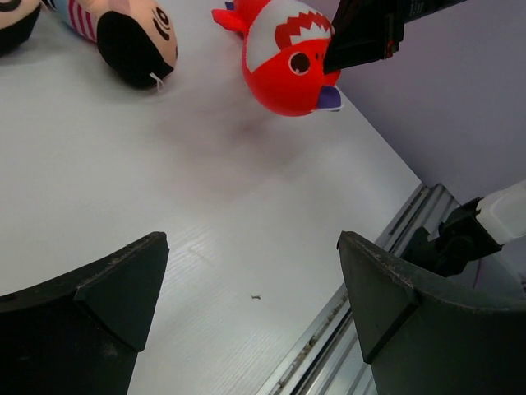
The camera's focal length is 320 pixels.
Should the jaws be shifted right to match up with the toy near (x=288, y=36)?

Yes

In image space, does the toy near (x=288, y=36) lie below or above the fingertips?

Above

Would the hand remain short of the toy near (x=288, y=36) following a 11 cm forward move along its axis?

Yes

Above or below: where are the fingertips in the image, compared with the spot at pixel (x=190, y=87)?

Below

